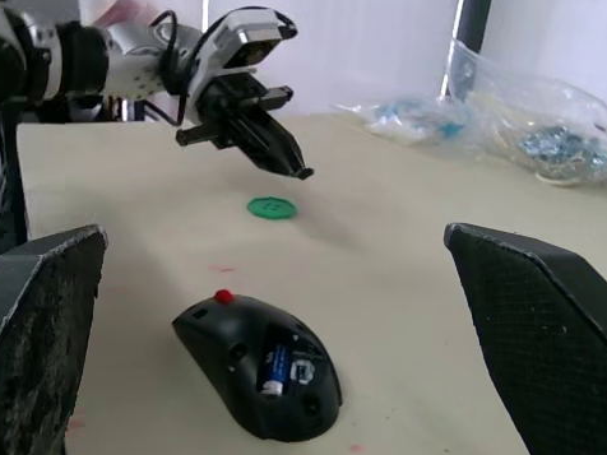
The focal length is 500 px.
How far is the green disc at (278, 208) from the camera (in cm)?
50.0
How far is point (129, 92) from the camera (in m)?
0.46
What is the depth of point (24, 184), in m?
0.53
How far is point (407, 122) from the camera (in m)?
0.78
